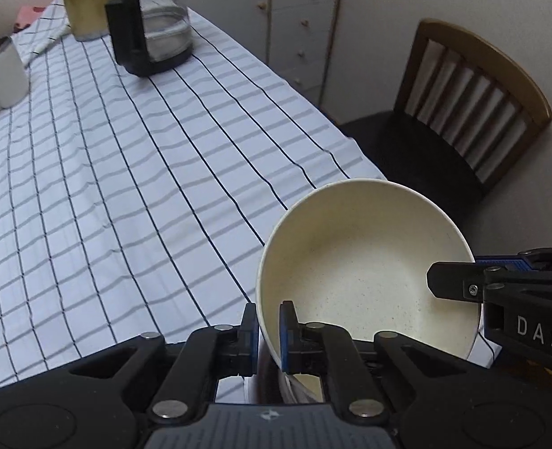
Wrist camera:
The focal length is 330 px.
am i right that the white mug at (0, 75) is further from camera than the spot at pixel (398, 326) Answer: Yes.
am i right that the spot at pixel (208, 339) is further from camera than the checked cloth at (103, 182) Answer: No.
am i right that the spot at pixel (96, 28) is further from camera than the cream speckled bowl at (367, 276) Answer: Yes.
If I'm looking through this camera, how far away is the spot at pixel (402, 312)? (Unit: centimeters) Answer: 18.3 cm.
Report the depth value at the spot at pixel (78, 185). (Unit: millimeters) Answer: 385 mm.
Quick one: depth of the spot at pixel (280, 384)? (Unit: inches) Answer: 10.6 in.
